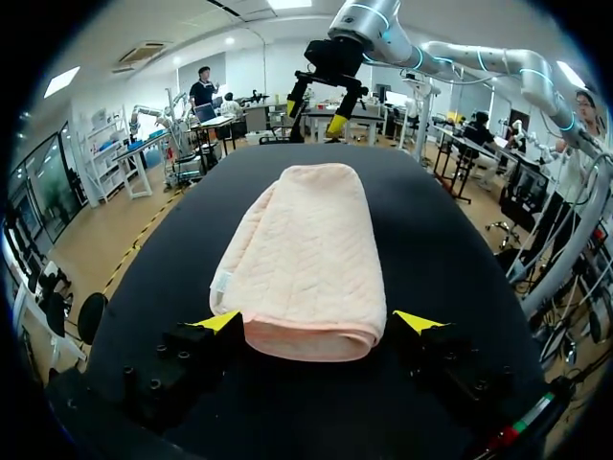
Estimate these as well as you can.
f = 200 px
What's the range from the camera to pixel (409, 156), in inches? About 25.5 in
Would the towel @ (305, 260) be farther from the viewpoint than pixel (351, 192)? No
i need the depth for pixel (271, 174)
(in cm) About 48.2 cm
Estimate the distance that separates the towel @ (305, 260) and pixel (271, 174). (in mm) About 329 mm
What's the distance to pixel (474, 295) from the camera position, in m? About 0.216 m
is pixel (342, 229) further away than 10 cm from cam Yes
